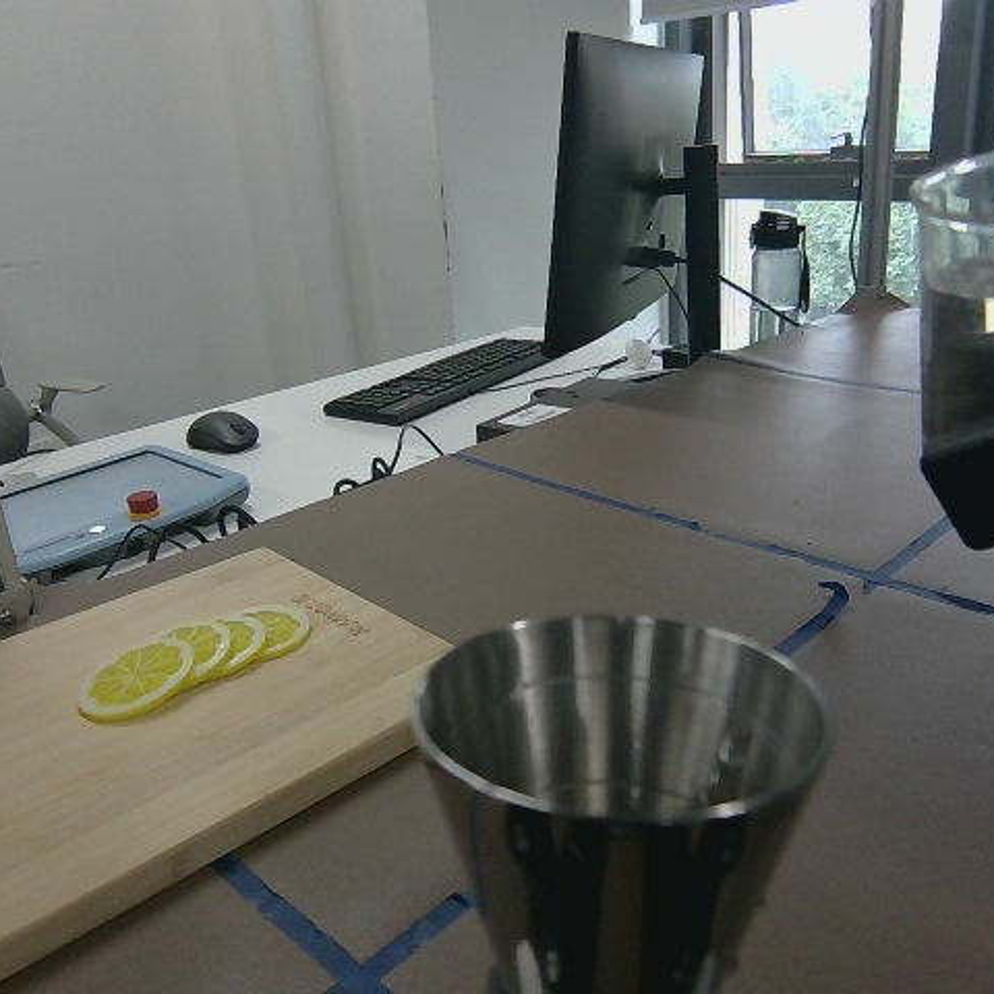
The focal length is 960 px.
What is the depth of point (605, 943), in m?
0.098
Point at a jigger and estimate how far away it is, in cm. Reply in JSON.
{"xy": [624, 765], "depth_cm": 13.3}
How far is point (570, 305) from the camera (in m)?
1.038
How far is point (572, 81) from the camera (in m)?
0.926
